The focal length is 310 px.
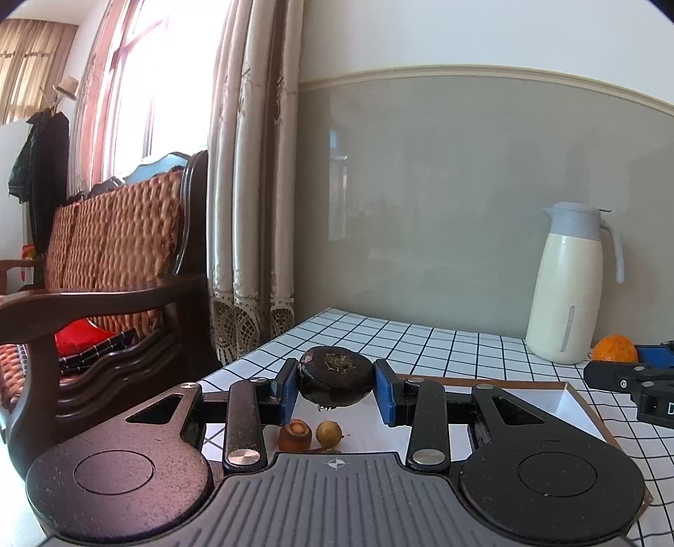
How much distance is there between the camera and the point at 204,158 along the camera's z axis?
2.253ft

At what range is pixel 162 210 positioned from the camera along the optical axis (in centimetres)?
73.1

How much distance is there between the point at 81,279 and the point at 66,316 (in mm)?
799

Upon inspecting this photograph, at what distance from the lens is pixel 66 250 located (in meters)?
1.128

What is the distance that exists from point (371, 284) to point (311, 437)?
1.456 feet

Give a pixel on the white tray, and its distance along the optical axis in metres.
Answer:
(569, 402), 0.275 metres

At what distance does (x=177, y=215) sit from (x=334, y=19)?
2.185 feet

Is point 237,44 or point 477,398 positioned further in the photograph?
point 237,44

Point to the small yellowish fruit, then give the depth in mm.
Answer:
(327, 432), 268 mm

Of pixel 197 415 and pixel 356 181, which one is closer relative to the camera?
pixel 197 415

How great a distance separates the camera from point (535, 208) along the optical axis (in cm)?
50.9

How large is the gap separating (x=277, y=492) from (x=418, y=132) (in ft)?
2.199

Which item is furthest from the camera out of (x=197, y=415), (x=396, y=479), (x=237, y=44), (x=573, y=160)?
(x=237, y=44)

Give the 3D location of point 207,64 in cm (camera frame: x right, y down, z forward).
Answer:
(-49.2, -86.6, 89.6)

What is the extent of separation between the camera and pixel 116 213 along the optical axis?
881mm

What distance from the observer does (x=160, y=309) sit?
69.7cm

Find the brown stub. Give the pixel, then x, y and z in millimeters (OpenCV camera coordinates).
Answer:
(295, 434), at (-36, 125, 255)

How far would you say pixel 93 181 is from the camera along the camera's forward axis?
1305mm

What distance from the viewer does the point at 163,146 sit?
1087mm

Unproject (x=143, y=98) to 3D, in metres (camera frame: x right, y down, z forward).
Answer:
(-0.926, -0.925, 1.092)
